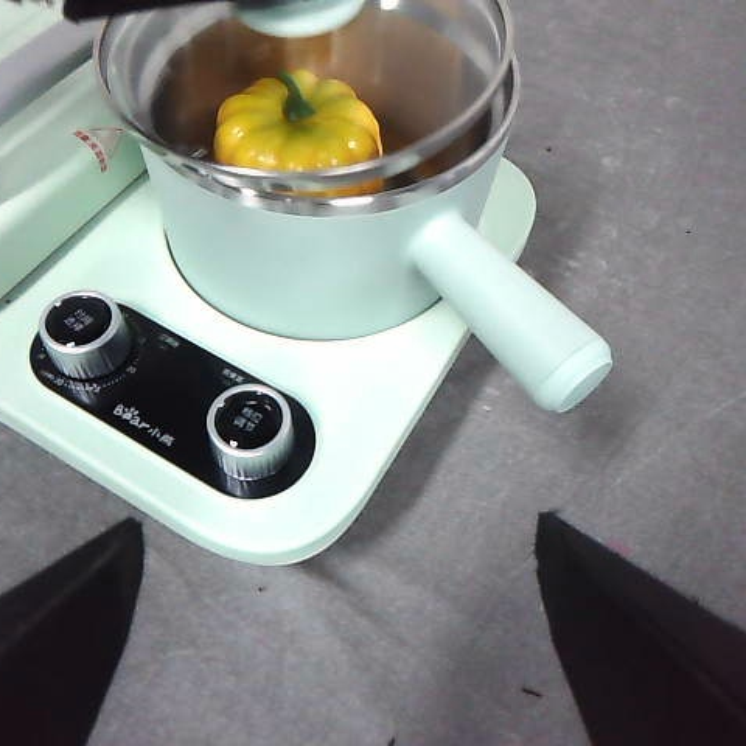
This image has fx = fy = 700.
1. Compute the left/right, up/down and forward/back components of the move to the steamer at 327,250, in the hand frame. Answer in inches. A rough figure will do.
0 inches left, 1 inch up and 6 inches forward from the fingertips.
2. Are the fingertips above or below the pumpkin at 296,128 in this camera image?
In the camera image, the fingertips are below the pumpkin at 296,128.
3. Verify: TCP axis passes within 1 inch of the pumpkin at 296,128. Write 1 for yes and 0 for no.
0
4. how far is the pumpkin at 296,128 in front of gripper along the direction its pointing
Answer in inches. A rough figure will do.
About 9 inches.
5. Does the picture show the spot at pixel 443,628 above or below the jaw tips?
The spot at pixel 443,628 appears below the jaw tips in the picture.
